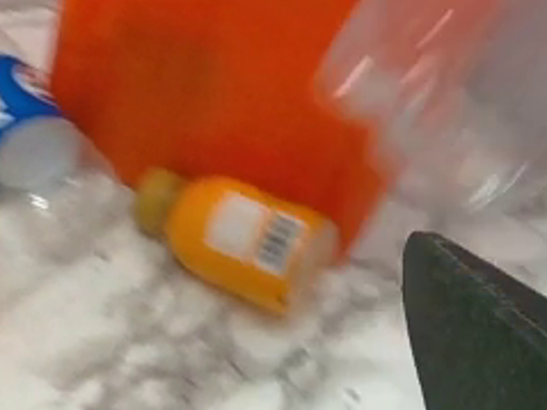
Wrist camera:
If the robot picked up the orange bottle at [255, 243], it would carry it to the blue-labelled bottle at [46, 161] by moving it to the left in the frame.
The way the orange bottle at [255, 243] must go, vertically in the frame, to land at the blue-labelled bottle at [46, 161] is up.
